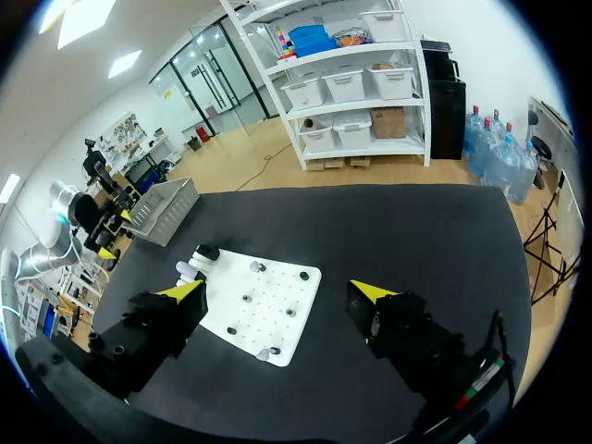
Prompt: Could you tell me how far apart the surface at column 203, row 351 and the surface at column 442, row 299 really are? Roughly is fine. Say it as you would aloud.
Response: Fifteen inches

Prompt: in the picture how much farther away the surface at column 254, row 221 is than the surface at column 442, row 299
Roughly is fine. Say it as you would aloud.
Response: Ten inches

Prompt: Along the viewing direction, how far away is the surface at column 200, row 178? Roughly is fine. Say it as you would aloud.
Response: One hundred eight inches

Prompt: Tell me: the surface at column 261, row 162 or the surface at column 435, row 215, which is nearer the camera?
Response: The surface at column 435, row 215

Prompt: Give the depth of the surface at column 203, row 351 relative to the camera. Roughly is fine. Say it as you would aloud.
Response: Ten inches

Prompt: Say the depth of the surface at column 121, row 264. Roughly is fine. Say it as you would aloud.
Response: Twenty-two inches

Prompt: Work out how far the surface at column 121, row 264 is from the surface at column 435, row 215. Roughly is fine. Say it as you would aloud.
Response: Thirty-eight inches

